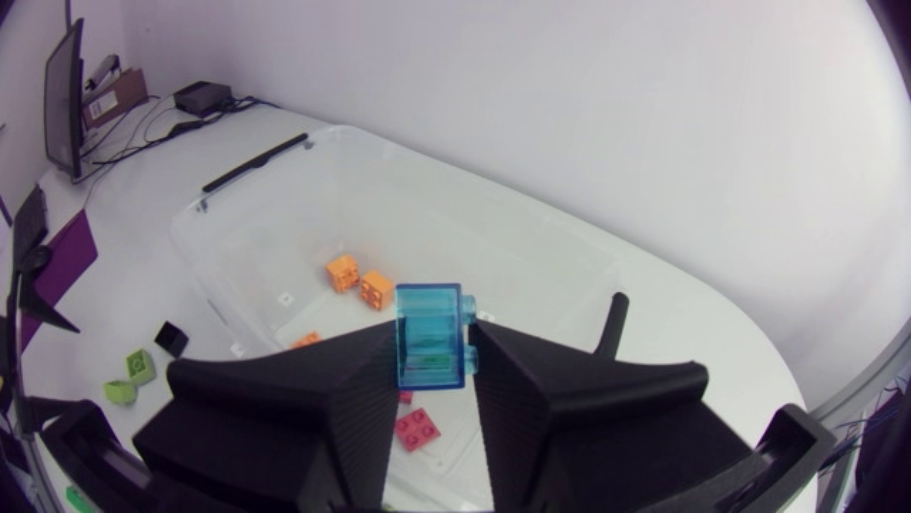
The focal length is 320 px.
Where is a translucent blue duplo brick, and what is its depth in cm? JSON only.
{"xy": [430, 328], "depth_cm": 9.6}
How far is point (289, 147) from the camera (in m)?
0.242
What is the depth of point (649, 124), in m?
0.384
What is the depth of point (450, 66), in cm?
48.1
